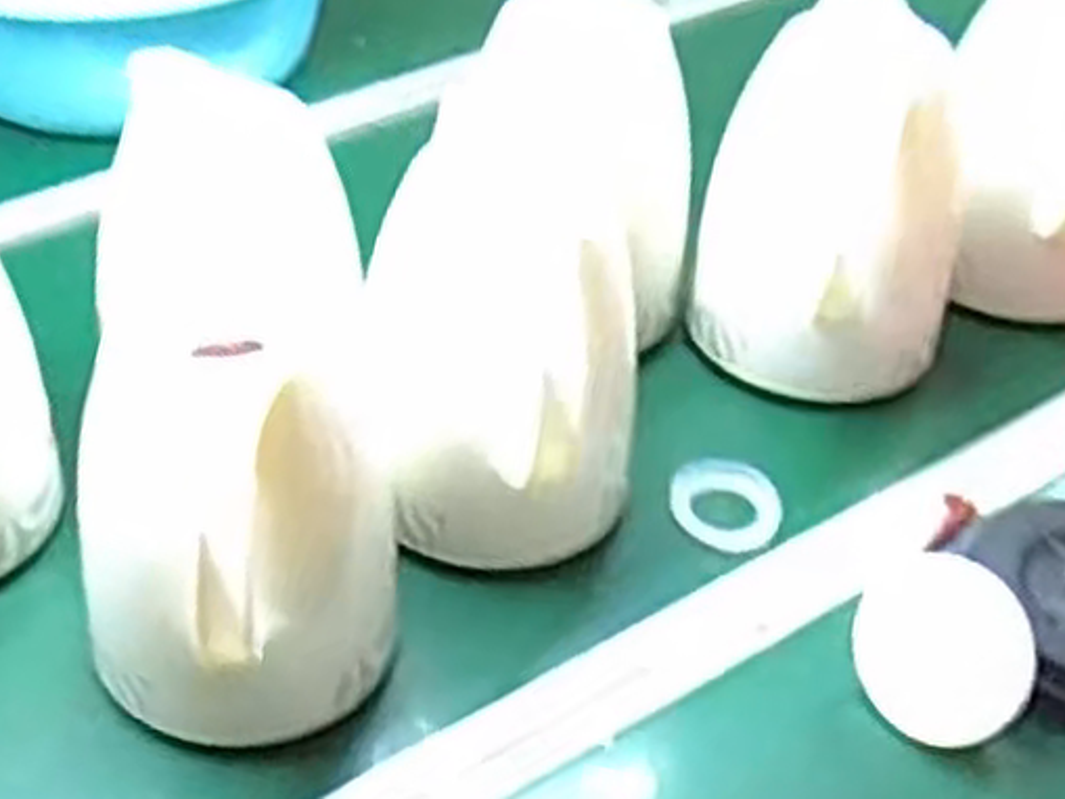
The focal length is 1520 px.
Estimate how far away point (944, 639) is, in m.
0.74
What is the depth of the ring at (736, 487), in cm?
86.8
